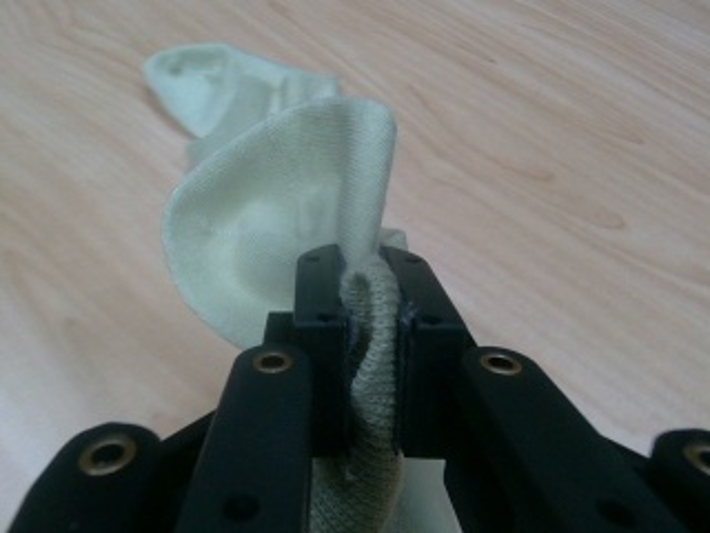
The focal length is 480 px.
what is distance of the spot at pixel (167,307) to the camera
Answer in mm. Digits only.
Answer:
209
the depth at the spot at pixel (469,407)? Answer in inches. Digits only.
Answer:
3
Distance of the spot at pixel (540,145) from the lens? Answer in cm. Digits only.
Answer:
28
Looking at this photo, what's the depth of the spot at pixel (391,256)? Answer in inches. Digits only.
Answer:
4
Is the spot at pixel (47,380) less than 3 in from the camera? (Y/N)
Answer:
N
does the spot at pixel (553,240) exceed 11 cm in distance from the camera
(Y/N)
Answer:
Y
